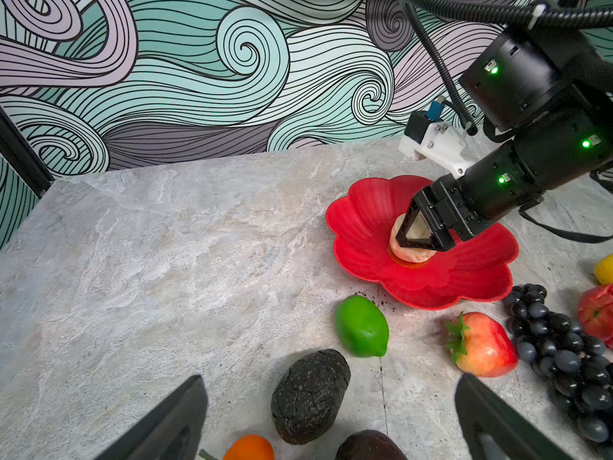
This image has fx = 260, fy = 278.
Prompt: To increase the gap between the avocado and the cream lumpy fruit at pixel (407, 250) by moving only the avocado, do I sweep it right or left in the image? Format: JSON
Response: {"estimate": "left"}

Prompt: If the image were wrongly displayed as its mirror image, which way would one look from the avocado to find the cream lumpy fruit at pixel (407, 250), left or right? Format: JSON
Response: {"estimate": "left"}

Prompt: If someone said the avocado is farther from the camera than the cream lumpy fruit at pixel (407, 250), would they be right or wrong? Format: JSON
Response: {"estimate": "wrong"}

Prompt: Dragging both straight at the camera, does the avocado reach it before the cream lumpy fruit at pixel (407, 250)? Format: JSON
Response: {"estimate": "yes"}

